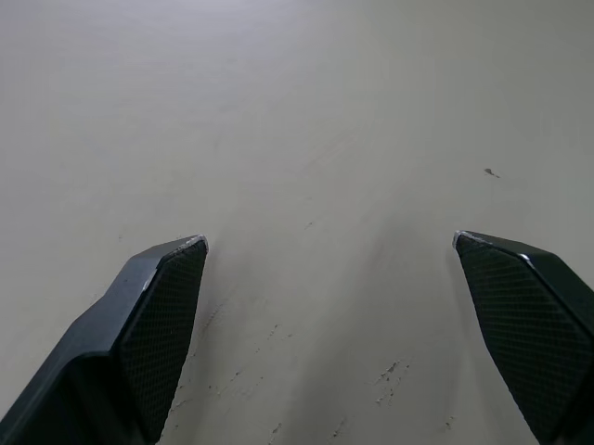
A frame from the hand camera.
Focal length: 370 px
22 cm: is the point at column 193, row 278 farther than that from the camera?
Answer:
no
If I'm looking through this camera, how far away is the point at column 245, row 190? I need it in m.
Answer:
~0.12 m
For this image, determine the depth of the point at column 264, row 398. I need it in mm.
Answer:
~91 mm
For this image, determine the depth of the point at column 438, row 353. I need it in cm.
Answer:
~10 cm
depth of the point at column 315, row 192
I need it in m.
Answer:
~0.12 m
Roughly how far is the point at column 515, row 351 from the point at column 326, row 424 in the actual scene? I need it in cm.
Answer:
~5 cm
